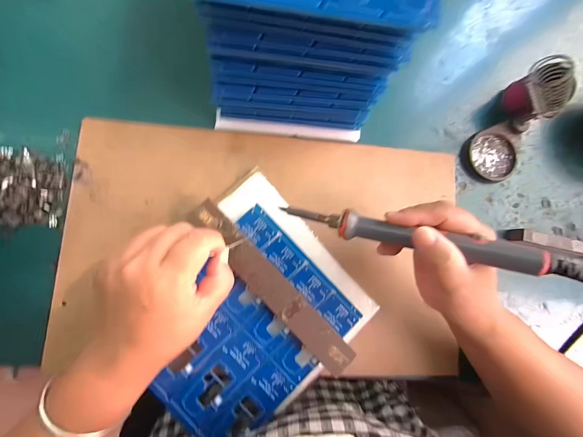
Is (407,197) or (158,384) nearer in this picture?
(158,384)

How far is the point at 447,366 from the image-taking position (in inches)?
11.76

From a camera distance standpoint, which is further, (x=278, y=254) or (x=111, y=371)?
(x=278, y=254)

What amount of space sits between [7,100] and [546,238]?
61.6 cm

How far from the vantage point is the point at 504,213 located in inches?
12.98

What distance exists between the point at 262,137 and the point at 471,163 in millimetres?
264

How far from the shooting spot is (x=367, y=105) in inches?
10.52

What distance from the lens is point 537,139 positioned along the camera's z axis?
1.137ft

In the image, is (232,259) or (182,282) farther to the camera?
(232,259)

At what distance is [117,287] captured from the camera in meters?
0.171

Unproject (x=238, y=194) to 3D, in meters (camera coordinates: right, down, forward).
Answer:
(-0.056, -0.025, 0.276)

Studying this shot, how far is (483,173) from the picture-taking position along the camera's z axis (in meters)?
0.329

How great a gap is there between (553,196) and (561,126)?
0.098 m

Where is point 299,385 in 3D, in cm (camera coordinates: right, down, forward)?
(0.7, 16.5, 25.7)

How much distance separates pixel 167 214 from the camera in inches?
11.15

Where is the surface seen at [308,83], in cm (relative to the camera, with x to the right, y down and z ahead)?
(1.6, -12.7, 24.5)

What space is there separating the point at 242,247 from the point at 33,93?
279 mm

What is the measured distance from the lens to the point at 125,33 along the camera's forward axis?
1.075 feet

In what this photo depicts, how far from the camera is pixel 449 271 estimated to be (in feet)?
0.578

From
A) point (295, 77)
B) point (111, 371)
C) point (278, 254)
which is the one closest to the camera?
point (111, 371)

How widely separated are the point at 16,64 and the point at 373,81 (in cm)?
37.3

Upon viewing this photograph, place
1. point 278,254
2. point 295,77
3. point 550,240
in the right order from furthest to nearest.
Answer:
point 550,240
point 278,254
point 295,77

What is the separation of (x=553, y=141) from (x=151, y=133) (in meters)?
0.511
